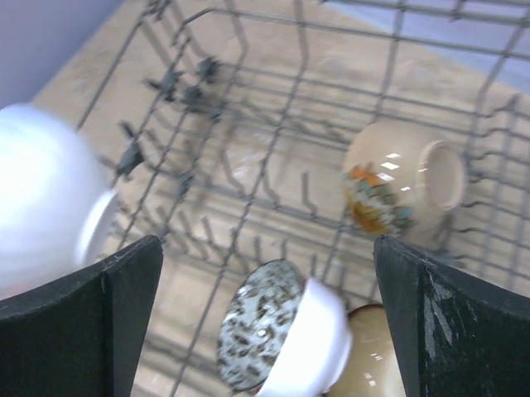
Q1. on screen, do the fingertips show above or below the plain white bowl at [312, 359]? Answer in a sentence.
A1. The fingertips appear above the plain white bowl at [312, 359] in the picture.

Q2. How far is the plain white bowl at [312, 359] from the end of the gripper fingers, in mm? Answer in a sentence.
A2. The gap from the gripper tips to the plain white bowl at [312, 359] is around 155 millimetres.

